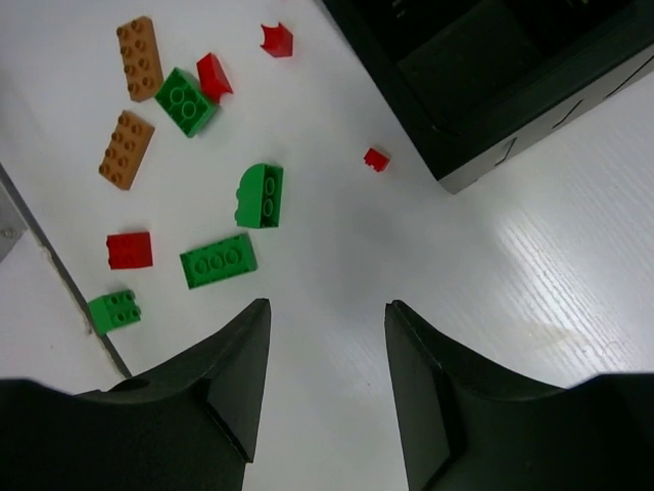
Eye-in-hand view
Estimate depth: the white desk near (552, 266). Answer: around 26.0 cm
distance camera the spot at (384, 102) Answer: around 28.6 cm
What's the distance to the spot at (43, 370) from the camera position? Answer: around 41.7 cm
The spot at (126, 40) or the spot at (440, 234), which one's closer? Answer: the spot at (440, 234)
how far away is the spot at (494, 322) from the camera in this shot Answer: around 27.5 cm
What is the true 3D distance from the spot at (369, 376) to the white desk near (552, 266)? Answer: around 15.1 cm
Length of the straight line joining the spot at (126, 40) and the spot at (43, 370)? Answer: around 34.0 cm
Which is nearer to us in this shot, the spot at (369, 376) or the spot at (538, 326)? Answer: the spot at (538, 326)
